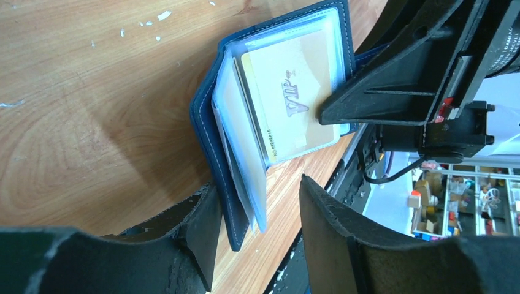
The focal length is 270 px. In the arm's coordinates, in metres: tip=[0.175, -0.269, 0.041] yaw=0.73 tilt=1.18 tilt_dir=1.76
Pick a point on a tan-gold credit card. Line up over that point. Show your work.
Tan-gold credit card: pixel (286, 68)
Spot straight below the gripper: (257, 180)
Gap right in the picture ≈ 0.018 m
Gap up in the picture ≈ 0.068 m
Picture right, in the arm's axes = (cos(yaw), sin(yaw)) = (cos(0.73), sin(0.73)) = (0.745, 0.667)
Picture up, in the arm's axes = (-sin(yaw), cos(yaw)) = (-0.667, 0.745)
Move = gap right × picture right + gap up × picture up = 0.018 × (0.745, 0.667) + 0.068 × (-0.667, 0.745) = (-0.032, 0.063) m
Goal = tip + move = (0.175, -0.269) + (-0.032, 0.063) = (0.143, -0.206) m
Distance to move = √((-0.032)² + 0.063²) = 0.071 m
Lined up to begin with (within 0.02 m)? 0.071 ≥ 0.02, so no
